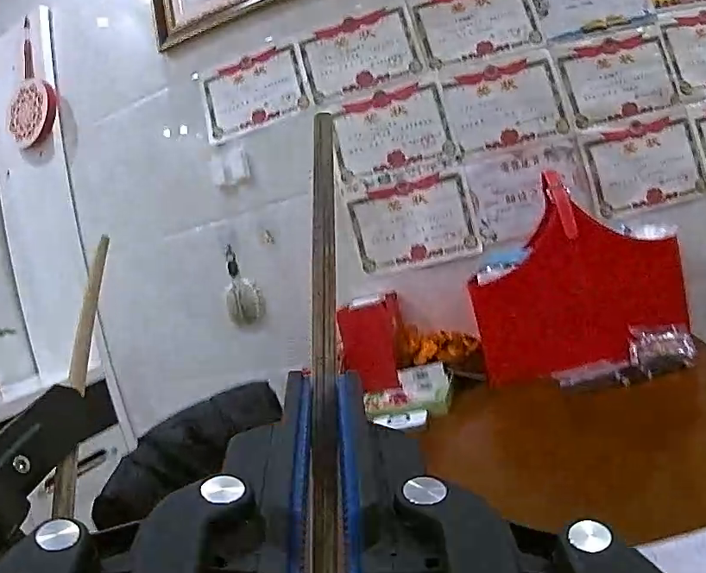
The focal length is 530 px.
what is distance of the surface at (686, 53) to the camera
Answer in centimetres.
94.5 cm.

Determine the distance from the surface at (144, 47) to the surface at (130, 303). Answer in centimetres.
73.7 cm.

Now determine: the surface at (144, 47) or the surface at (578, 400), which is farther from the camera?
The surface at (144, 47).

So how far away from us is the surface at (353, 15) in this picture (centimetres)?
114.6 cm.

For this image, is the surface at (329, 308) less than 7.3 cm away from the camera? Reply YES or NO.
NO.

The surface at (130, 303) vs the surface at (231, 527), which is nearer the lens?
The surface at (231, 527).

Estimate the true distance between the surface at (578, 400) and the surface at (329, 308). Answer in centimetres.
77.2 cm.

